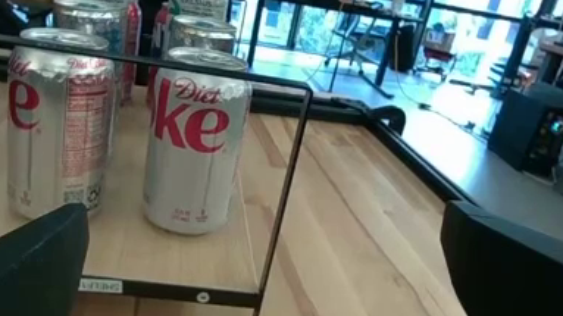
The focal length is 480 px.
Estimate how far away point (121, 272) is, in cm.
29.6
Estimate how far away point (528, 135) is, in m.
3.746
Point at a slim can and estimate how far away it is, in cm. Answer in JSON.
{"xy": [203, 103], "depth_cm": 30.1}
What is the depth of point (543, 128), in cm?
368.7
